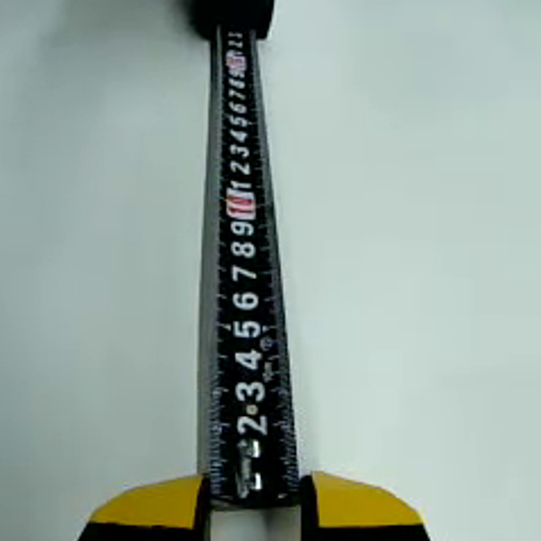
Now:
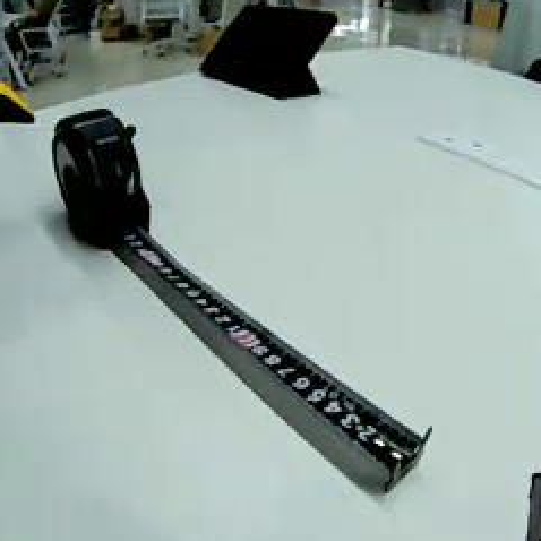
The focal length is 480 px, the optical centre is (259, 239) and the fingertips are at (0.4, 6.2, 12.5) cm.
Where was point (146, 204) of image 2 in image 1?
[269, 6]
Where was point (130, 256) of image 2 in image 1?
[217, 55]
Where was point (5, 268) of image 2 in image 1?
[106, 31]
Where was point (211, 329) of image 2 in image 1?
[216, 174]
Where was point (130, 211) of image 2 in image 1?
[248, 8]
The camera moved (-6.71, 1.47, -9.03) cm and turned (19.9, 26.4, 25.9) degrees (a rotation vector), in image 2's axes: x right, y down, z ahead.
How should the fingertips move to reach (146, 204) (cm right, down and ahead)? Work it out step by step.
Match in image 1: (269, 6)
Lens distortion: large, but it mostly cancels out here
Corrected for the turn = (269, 6) rotated by (-19.9, -26.4, -25.9) degrees = (-25, 239)
Parallax in x = -25 - 146 = -171 px
Pixels from centre = -25 - 259 = -284 px
Depth = (focal length × move right - pixels from centre × move ahead) / parallax = (480 × (-6.71) - (-284) × (-9.03)) / (-171) = (-3220.8 - 2564.52) / (-171) = -5785.32 / (-171) = 33.8 cm
Right of the camera = (x - centre x) × depth / focal length = (146 - 259) × 33.8 / 480 = -8.0 cm
Down from the camera = (y - centre y) × depth / focal length = (204 - 239) × 33.8 / 480 = -2.5 cm
From the fingertips = (right, down, depth) - fingertips = (-8.0, -2.5, 33.8) - (0.4, 6.2, 12.5) = (-8.4, -8.7, 21.3) cm
Would closing now pinch that exact spot? no
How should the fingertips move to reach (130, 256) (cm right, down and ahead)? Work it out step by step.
Match in image 1: (217, 55)
Lens distortion: small
Corrected for the turn = (217, 55) rotated by (-19.9, -26.4, -25.9) degrees = (-70, 306)
Parallax in x = -70 - 130 = -200 px
Pixels from centre = -70 - 259 = -329 px
Depth = (focal length × move right - pixels from centre × move ahead) / parallax = (480 × (-6.71) - (-329) × (-9.03)) / (-200) = (-3220.8 - 2970.87) / (-200) = -6191.67 / (-200) = 31.0 cm
Right of the camera ≈ -8.5 cm
Down from the camera ≈ 1.1 cm
From the fingertips = (right, down, depth) - fingertips = (-8.5, 1.1, 31.0) - (0.4, 6.2, 12.5) = (-8.9, -5.1, 18.5) cm
Would closing now pinch that exact spot? no
